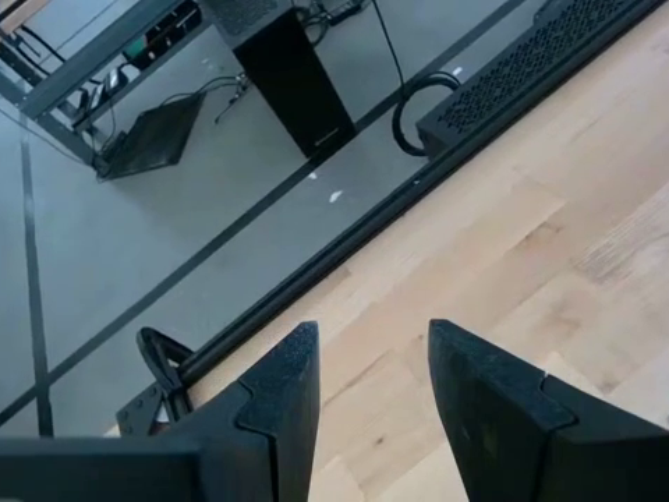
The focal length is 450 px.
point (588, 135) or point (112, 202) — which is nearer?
point (588, 135)

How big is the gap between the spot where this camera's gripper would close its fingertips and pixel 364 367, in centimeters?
32.6

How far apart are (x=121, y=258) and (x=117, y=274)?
82 millimetres

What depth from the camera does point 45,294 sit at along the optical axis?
6.987 feet

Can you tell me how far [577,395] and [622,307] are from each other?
357 millimetres

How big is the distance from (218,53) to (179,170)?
924 mm

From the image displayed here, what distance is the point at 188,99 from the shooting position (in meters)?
2.541

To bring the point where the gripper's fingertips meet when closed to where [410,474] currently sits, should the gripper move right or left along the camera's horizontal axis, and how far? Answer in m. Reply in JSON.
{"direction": "right", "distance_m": 0.052}

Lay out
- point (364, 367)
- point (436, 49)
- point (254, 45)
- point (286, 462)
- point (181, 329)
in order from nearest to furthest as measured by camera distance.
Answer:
point (286, 462)
point (364, 367)
point (254, 45)
point (181, 329)
point (436, 49)

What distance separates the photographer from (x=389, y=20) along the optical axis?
7.339 feet

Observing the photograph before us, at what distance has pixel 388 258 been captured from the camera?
478 mm

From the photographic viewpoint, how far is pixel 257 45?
4.955ft

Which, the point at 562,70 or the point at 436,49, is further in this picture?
the point at 436,49

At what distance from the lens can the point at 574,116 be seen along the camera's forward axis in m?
0.479

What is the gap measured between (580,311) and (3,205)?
11.020 feet

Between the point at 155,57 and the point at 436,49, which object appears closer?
the point at 436,49

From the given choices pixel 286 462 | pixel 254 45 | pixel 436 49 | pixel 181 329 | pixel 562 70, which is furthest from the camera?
pixel 436 49

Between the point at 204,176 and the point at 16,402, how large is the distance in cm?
123.5

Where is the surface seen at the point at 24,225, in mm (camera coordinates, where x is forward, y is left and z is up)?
(2570, 1799, 149)

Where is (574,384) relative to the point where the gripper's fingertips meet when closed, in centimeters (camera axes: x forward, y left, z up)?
(23.9, -17.7, -8.3)

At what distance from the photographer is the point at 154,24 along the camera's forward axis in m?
2.285

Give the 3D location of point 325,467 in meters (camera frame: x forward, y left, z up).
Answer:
(0.387, 0.008, -0.188)

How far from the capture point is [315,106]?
1.741m

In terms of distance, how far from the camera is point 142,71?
247.6cm

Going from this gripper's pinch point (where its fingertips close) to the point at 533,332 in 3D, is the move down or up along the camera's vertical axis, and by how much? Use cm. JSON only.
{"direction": "down", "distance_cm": 4.9}

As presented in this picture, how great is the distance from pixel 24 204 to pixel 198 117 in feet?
4.179

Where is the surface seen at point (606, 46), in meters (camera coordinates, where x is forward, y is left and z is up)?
(0.508, -0.305, 0.229)
